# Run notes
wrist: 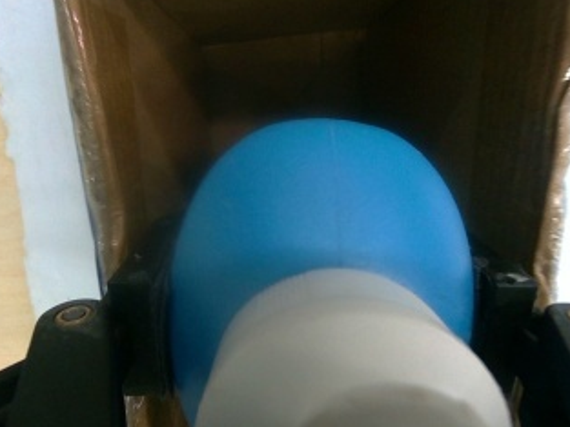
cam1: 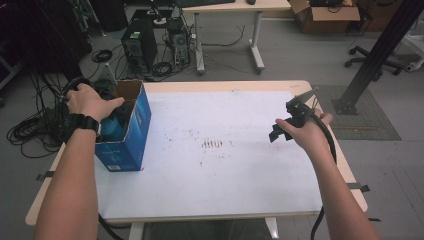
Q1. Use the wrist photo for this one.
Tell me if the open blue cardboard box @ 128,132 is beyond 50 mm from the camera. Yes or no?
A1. Yes.

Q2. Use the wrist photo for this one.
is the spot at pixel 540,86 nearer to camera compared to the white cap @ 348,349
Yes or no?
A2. No.

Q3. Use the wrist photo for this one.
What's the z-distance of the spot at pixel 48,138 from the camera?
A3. 243 mm.

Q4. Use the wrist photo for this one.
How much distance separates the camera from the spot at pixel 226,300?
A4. 71 mm.

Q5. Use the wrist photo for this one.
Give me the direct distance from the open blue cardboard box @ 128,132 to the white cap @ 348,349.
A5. 75 mm.

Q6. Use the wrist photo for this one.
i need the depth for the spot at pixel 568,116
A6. 82 mm.

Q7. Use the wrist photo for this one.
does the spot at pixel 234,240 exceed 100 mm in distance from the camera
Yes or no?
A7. No.

